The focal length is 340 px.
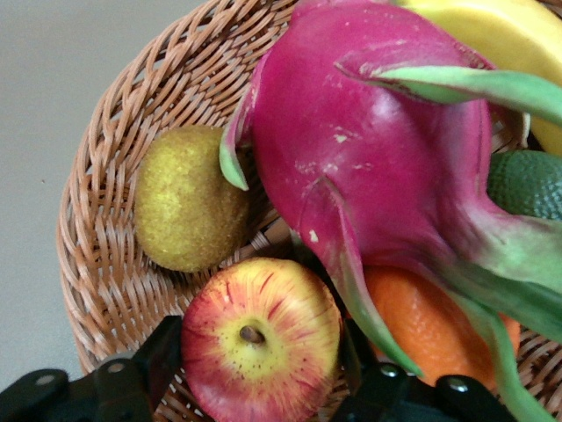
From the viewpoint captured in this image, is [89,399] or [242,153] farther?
[242,153]

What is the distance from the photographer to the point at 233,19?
0.522ft

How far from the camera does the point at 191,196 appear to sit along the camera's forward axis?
14.1 centimetres

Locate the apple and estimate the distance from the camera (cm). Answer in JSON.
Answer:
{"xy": [259, 338], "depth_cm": 13.7}

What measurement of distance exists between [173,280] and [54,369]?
0.258 feet

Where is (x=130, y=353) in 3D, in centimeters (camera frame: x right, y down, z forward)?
(-6.0, 5.5, 13.3)

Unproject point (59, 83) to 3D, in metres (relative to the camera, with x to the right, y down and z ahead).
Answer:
(-0.143, -0.084, 0.215)

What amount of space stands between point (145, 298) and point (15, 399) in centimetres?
7.0

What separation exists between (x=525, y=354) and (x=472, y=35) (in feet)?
0.538

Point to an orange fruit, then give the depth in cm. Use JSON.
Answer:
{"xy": [430, 321], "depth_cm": 13.2}

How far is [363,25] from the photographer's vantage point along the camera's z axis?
0.390ft

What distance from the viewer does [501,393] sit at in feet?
0.397

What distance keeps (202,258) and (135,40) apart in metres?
0.162

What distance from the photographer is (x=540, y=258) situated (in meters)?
0.099

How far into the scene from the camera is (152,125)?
164 millimetres

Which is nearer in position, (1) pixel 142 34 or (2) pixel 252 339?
(2) pixel 252 339

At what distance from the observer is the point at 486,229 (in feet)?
0.349

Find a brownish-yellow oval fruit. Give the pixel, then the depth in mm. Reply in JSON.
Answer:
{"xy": [189, 198], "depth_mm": 141}

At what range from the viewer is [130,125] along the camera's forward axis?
15.3 centimetres

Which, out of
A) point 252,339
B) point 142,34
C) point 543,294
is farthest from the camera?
point 142,34
